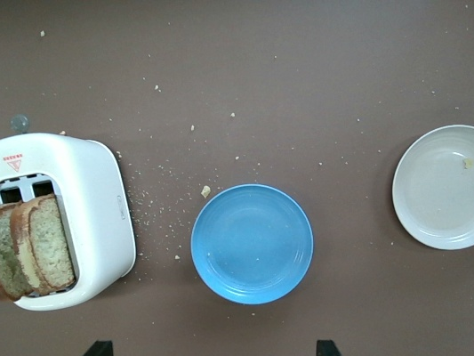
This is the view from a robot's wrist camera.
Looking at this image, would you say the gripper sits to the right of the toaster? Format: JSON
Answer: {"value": true}
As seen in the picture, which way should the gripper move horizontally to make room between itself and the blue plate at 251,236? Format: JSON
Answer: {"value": "left"}
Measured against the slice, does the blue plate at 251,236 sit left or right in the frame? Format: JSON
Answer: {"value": "right"}
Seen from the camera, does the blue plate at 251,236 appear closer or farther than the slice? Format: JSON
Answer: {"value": "farther"}
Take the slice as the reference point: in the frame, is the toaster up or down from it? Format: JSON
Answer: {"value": "up"}
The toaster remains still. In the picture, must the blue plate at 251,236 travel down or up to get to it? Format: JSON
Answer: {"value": "up"}
